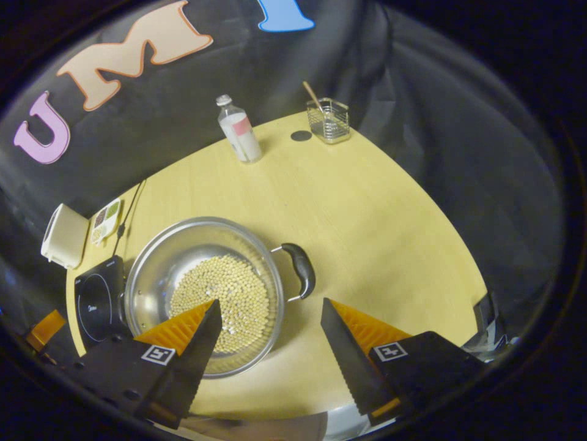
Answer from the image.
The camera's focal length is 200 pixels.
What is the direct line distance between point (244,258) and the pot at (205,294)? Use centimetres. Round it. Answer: about 10 centimetres
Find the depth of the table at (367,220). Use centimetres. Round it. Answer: about 32 centimetres
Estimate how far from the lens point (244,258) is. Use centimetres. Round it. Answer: about 29 centimetres
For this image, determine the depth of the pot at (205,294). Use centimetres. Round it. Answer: about 28 centimetres
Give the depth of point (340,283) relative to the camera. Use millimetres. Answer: about 268 millimetres
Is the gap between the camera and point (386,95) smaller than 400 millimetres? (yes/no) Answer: no
